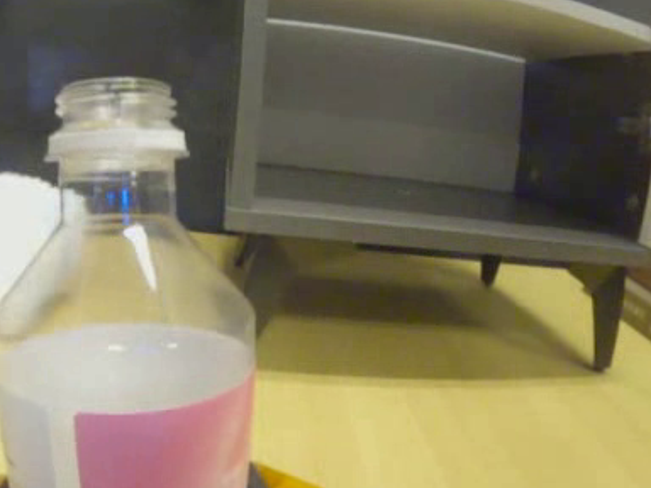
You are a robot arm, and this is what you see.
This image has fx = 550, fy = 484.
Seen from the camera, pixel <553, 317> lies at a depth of 0.608 m.
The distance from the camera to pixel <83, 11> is 0.696 m.
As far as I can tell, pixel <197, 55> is 0.744 m from the camera.
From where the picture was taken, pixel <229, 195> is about 0.350 m away.
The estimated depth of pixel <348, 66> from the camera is 0.593 m.
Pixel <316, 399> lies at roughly 0.370 m from the camera.
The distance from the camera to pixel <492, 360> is 0.473 m.
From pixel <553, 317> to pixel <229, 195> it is 0.450 m.
